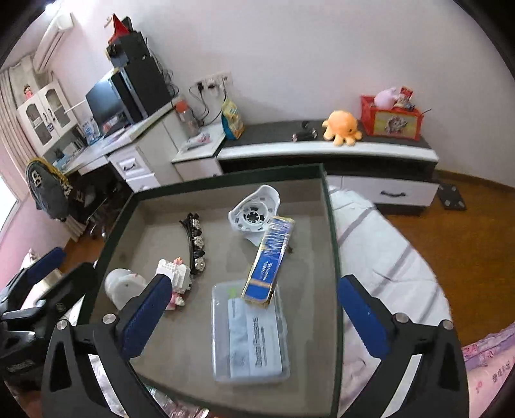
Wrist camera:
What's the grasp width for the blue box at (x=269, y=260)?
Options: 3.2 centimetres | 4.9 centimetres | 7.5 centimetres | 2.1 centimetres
2.1 centimetres
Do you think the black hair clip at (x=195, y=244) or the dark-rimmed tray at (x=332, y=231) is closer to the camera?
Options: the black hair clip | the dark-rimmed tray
the dark-rimmed tray
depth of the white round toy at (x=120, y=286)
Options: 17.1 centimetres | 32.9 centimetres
17.1 centimetres
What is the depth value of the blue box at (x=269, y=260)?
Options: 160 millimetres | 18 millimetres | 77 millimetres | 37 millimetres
160 millimetres
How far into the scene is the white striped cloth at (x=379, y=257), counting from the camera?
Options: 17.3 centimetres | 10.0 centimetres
17.3 centimetres
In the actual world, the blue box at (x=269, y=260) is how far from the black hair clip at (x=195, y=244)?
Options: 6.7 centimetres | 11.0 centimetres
11.0 centimetres
